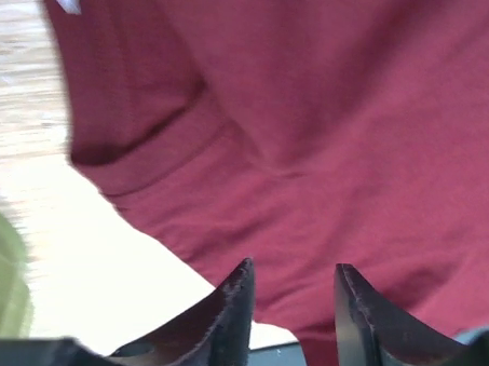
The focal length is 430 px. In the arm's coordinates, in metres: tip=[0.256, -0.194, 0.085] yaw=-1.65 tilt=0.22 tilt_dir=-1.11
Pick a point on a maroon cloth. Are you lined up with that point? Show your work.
Maroon cloth: pixel (421, 119)
Going straight down, the gripper lands at: (269, 146)
Error right in the image ≈ 0.075 m
Error up in the image ≈ 0.008 m
Image right, in the arm's axes = (cos(yaw), sin(yaw)) = (cos(-1.65), sin(-1.65)) = (-0.079, -0.997)
Image up, in the arm's axes = (-sin(yaw), cos(yaw)) = (0.997, -0.079)
Move = error right * image right + error up * image up = 0.075 * (-0.079, -0.997) + 0.008 * (0.997, -0.079) = (0.002, -0.075) m
New position = tip + move = (0.256, -0.194) + (0.002, -0.075) = (0.258, -0.269) m
Length of the move = sqrt(0.002^2 + (-0.075)^2) = 0.075 m
Lined up (within 0.02 m)? 0.075 >= 0.02, so no
